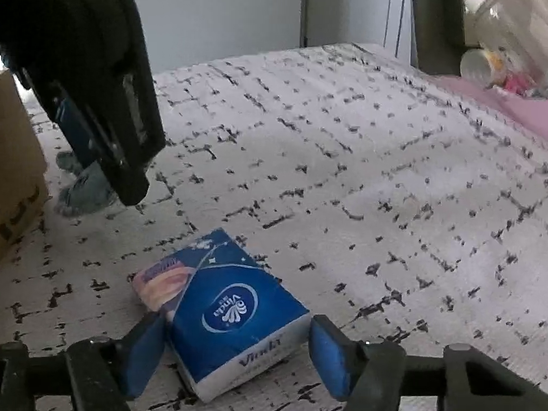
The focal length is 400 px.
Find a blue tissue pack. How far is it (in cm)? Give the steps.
Location: (236, 323)
Endpoints: (170, 339), (276, 279)
Size in the image = √((276 − 170)² + (339 − 279)²) = 122 px
Physical size ≈ 4.4 cm
Distance = focal length × physical size / size in the image = 400 × 4.4 / 122 = 14.4 cm
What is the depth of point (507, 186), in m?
0.24
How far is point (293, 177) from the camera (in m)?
0.26
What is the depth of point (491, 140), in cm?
27.9
